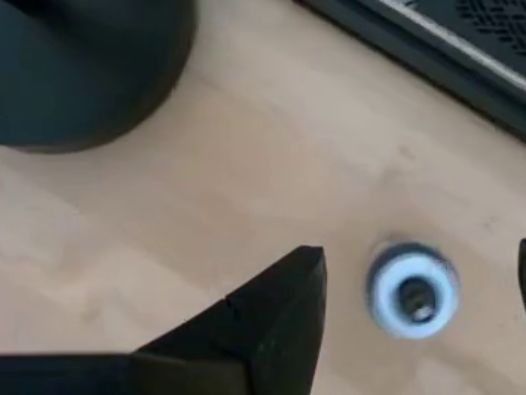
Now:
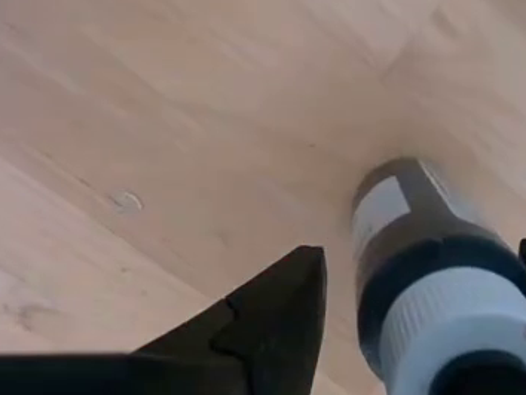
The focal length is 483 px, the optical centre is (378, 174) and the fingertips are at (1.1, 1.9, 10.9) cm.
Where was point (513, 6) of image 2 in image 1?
[445, 137]
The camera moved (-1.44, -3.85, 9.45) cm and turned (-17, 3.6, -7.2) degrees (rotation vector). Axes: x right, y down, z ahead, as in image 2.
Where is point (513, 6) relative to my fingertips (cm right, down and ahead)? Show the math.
Same point in image 1: (445, 137)
Lens distortion: small
With the camera's turn undone = (445, 137) rotated by (17, -3.6, 7.2) degrees = (431, -6)
Shift in x = 431 − 513 = -82 px
Pixels from centre = 431 − 378 = 53 px
Depth = (focal length × move right − pixels from centre × move ahead) / shift = (483 × (-1.44) − 53 × 9.45) / (-82) = (-695.52 − 500.85) / (-82) = -1196.37 / (-82) = 14.6 cm
Right of the camera = (x − centre x) × depth / focal length = (513 − 378) × 14.6 / 483 = 4.1 cm
Down from the camera = (y − centre y) × depth / focal length = (6 − 174) × 14.6 / 483 = -5.1 cm
Offset = (right, down, depth) − fingertips = (4.1, -5.1, 14.6) − (1.1, 1.9, 10.9) = (3.0, -7.0, 3.7) cm
Between the fingers? no
